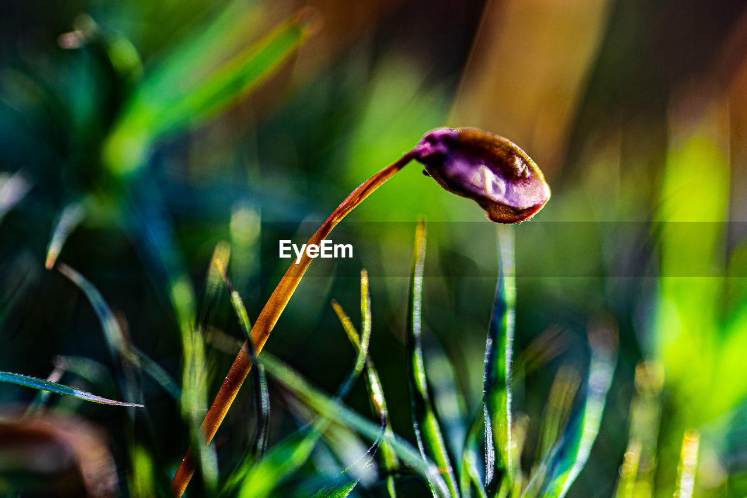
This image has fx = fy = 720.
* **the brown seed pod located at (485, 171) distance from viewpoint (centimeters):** 2.1
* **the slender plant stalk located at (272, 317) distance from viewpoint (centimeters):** 2.2
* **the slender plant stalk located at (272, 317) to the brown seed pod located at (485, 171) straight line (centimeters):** 0.8
